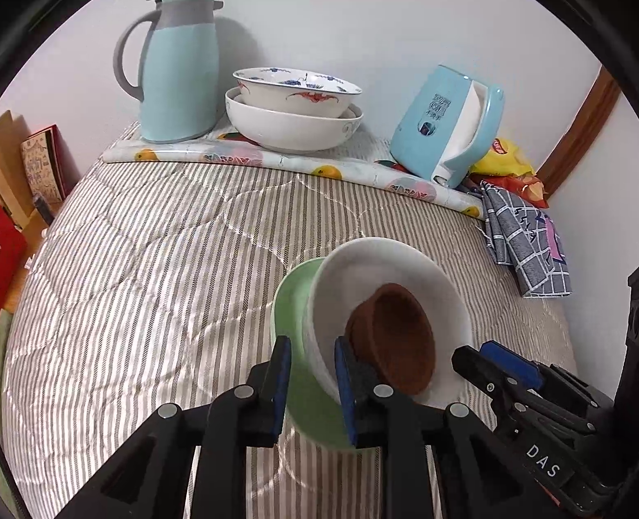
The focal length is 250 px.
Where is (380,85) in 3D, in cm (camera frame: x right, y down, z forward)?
(11.4, -32.2, 37.4)

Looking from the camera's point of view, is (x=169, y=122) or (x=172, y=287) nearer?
(x=172, y=287)

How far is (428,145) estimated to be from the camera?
1.092 ft

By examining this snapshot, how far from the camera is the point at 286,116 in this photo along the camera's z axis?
0.792 feet

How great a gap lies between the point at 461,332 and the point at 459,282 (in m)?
0.14

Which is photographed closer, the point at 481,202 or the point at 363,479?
the point at 363,479

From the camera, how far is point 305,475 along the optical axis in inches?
5.21

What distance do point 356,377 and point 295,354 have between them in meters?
0.07

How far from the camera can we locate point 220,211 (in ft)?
0.83

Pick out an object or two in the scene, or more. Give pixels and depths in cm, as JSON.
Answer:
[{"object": "nested bowls", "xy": [381, 307], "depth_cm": 14.7}]

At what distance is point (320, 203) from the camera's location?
291mm

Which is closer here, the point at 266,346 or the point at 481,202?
the point at 266,346

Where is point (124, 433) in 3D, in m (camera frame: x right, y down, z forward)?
(-0.148, 0.128, 0.112)

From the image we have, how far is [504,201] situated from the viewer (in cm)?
31.5

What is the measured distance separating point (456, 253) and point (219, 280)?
296 mm

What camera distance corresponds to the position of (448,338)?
0.16 metres

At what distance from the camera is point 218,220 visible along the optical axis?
0.25m

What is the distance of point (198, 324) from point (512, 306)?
39.9 cm
